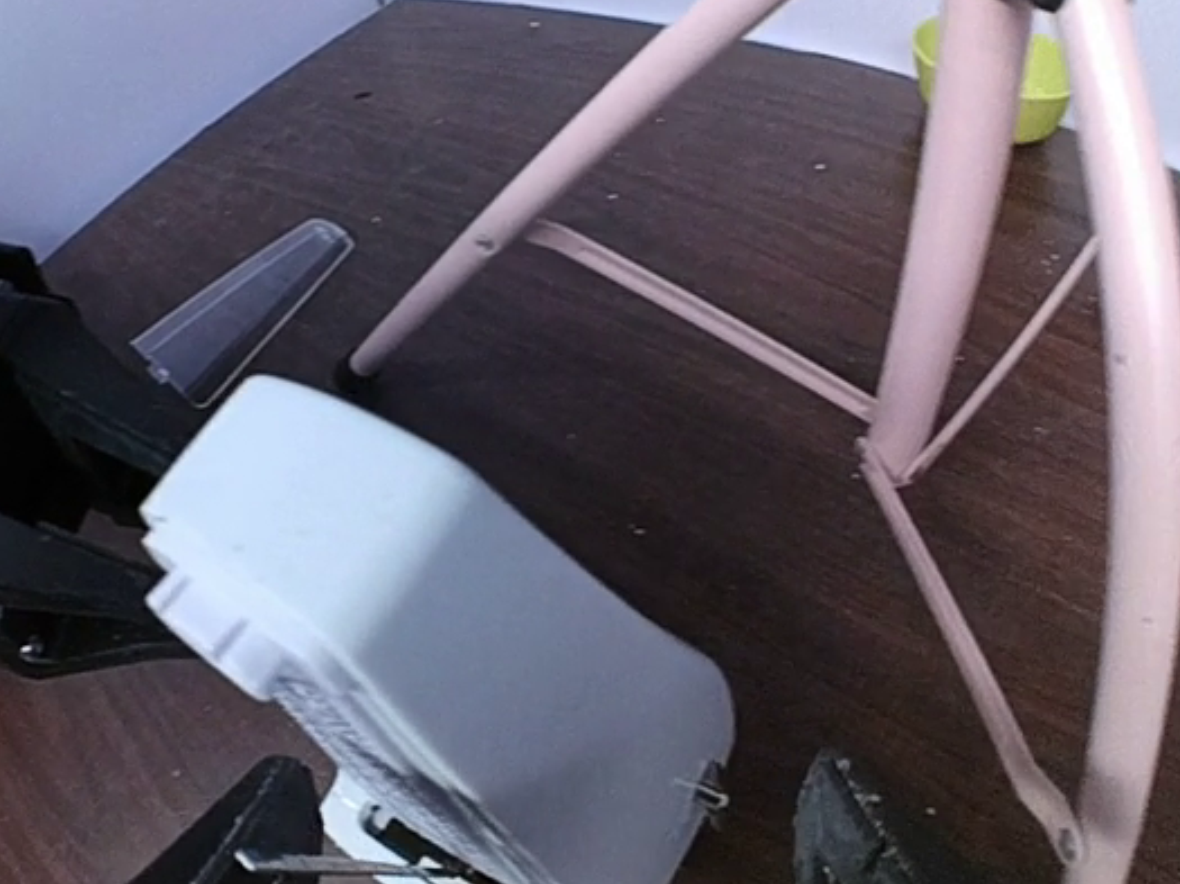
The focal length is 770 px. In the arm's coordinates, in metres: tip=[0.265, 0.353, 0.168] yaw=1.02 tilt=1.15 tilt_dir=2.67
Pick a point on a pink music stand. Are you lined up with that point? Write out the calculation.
Pink music stand: at (1131, 246)
Going straight down, the gripper lands at: (599, 840)
Gap right in the picture ≈ 0.093 m
Gap up in the picture ≈ 0.051 m
Picture right, in the arm's axes = (cos(yaw), sin(yaw)) = (cos(1.02), sin(1.02)) = (0.523, 0.852)
Picture up, in the arm's axes = (-sin(yaw), cos(yaw)) = (-0.852, 0.523)
Move = gap right * picture right + gap up * picture up = 0.093 * (0.523, 0.852) + 0.051 * (-0.852, 0.523) = (0.005, 0.106) m
Goal = tip + move = (0.265, 0.353) + (0.005, 0.106) = (0.270, 0.459) m
Length of the move = sqrt(0.005^2 + 0.106^2) = 0.106 m
Lined up (within 0.02 m)? 0.106 >= 0.02, so no
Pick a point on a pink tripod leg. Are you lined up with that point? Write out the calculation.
Pink tripod leg: at (983, 21)
Going straight down, the gripper lands at: (599, 840)
Gap right in the picture ≈ 0.091 m
Gap up in the picture ≈ 0.103 m
Picture right, in the arm's axes = (cos(yaw), sin(yaw)) = (cos(1.02), sin(1.02)) = (0.523, 0.852)
Picture up, in the arm's axes = (-sin(yaw), cos(yaw)) = (-0.852, 0.523)
Move = gap right * picture right + gap up * picture up = 0.091 * (0.523, 0.852) + 0.103 * (-0.852, 0.523) = (-0.040, 0.131) m
Goal = tip + move = (0.265, 0.353) + (-0.040, 0.131) = (0.225, 0.484) m
Length of the move = sqrt((-0.040)^2 + 0.131^2) = 0.137 m
Lined up (within 0.02 m)? 0.137 >= 0.02, so no
